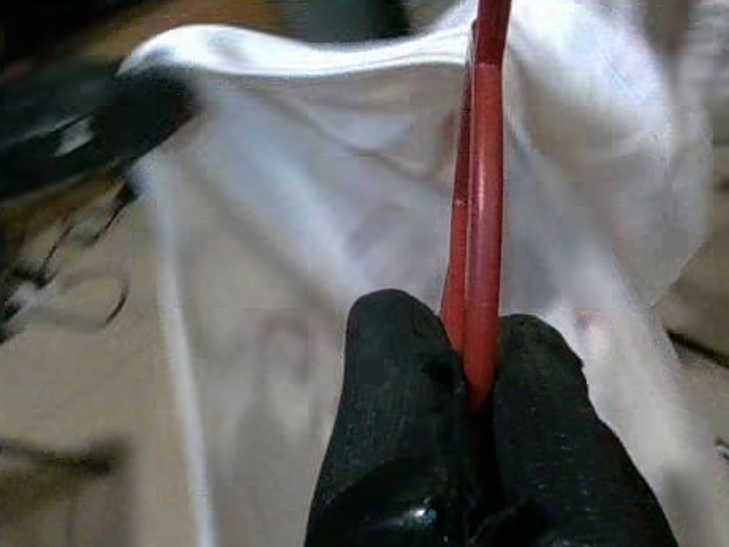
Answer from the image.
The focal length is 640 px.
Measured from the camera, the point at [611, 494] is 5.9 cm away.
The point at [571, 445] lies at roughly 6.3 cm from the camera.
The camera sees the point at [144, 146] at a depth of 18.1 cm.
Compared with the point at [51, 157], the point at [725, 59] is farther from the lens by 30.1 cm.
